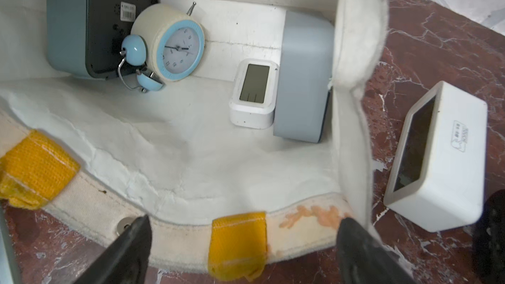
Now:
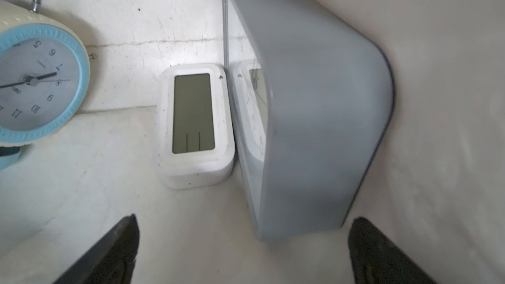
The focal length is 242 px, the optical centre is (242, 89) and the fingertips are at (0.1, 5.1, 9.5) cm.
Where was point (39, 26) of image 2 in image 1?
[190, 21]
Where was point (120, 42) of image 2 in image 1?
[221, 41]
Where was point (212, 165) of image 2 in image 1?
[259, 110]
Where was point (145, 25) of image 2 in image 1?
[238, 33]
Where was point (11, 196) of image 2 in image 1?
[154, 104]
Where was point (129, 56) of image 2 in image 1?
[224, 50]
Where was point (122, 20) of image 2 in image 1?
[226, 28]
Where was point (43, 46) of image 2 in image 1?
[187, 33]
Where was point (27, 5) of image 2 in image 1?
[185, 12]
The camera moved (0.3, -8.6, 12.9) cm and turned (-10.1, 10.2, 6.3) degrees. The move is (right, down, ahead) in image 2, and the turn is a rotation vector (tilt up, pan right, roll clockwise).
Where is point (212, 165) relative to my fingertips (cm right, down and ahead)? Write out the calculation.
In image 1: (259, 110)
Lens distortion: small
Corrected for the turn = (259, 110) rotated by (10.1, -10.2, -6.3) degrees = (216, 68)
Parallax in y = 68 − 165 = -97 px
Pixels from centre = 68 − 89 = -21 px
Depth = (focal length × move down − pixels from centre × move ahead) / parallax = (242 × (-8.6) − (-21) × 12.9) / (-97) = (-2081.2 − (-270.9)) / (-97) = -1810.3 / (-97) = 18.7 cm
Right of the camera ≈ -2.3 cm
Down from the camera ≈ 5.5 cm
Offset = (right, down, depth) − fingertips = (-2.3, 5.5, 18.7) − (0.1, 5.1, 9.5) = (-2.4, 0.4, 9.2) cm
Would closing now pinch that exact spot? no
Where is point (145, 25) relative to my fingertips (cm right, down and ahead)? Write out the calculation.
In image 1: (238, 33)
Lens distortion: small
Corrected for the turn = (238, 33) rotated by (10.1, -10.2, -6.3) degrees = (184, -13)
Parallax in x = 184 − 145 = 39 px
Pixels from centre = 184 − 242 = -58 px
Depth = (focal length × move right − pixels from centre × move ahead) / parallax = (242 × 0.3 − (-58) × 12.9) / 39 = (72.6 − (-748.2)) / 39 = 820.8 / 39 = 21.0 cm
Right of the camera ≈ -8.4 cm
Down from the camera ≈ -5.2 cm
Offset = (right, down, depth) − fingertips = (-8.4, -5.2, 21.0) − (0.1, 5.1, 9.5) = (-8.5, -10.3, 11.5) cm
Would closing now pinch that exact spot? no
